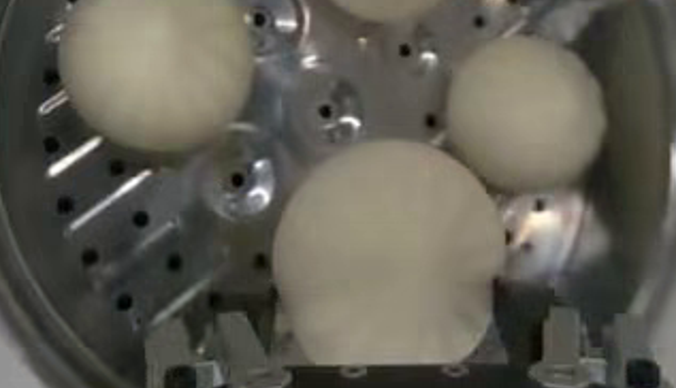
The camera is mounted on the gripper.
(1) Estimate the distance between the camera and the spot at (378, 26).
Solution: 33.4 centimetres.
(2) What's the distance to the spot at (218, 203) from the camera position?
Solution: 30.7 centimetres.
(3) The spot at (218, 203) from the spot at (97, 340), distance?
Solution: 7.2 centimetres.
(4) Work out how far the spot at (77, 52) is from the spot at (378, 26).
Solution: 14.0 centimetres.
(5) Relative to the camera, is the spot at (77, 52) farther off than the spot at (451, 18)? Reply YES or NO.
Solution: NO.
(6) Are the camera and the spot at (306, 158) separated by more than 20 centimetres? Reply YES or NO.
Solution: YES.
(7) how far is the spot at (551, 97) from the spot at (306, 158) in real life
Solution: 11.5 centimetres.
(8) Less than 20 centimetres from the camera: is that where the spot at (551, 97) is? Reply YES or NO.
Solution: NO.
